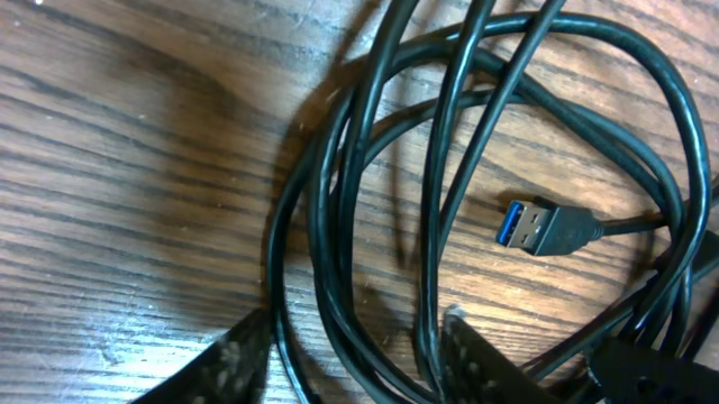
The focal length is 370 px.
What's the spatial distance between the spot at (19, 24) and the spot at (582, 168) (centimeters)? Leave out the unit.
14.8

What's the spatial distance between the spot at (120, 25) and the spot at (424, 262) (centimeters)? Leave out the unit.
9.0

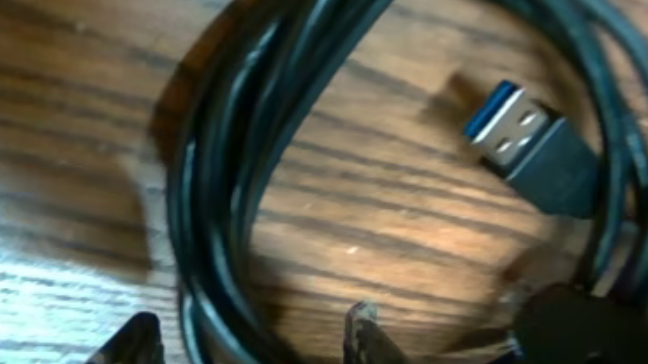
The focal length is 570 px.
What's the spatial distance between the spot at (11, 254) and the spot at (604, 287) (centimeters)? Leave out the unit.
13.1

What's the spatial distance between the spot at (206, 315) and the spot at (124, 204) (centimeters)? Leave out the unit.
2.7

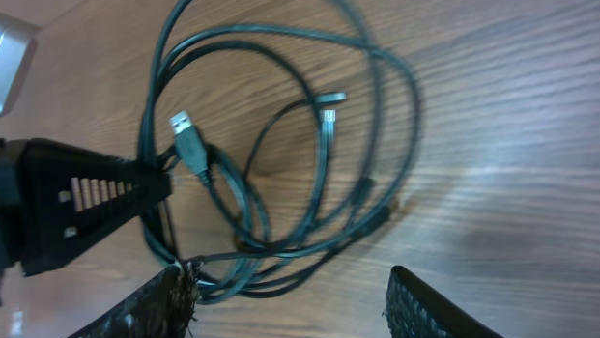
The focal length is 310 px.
What's the spatial distance between the spot at (287, 30) and the spot at (265, 88) (centimeters)? Leave out the unit.
7.2

What's the spatial distance between the spot at (501, 167) and the spot at (270, 159) (centimeters)? Leave out the unit.
23.2

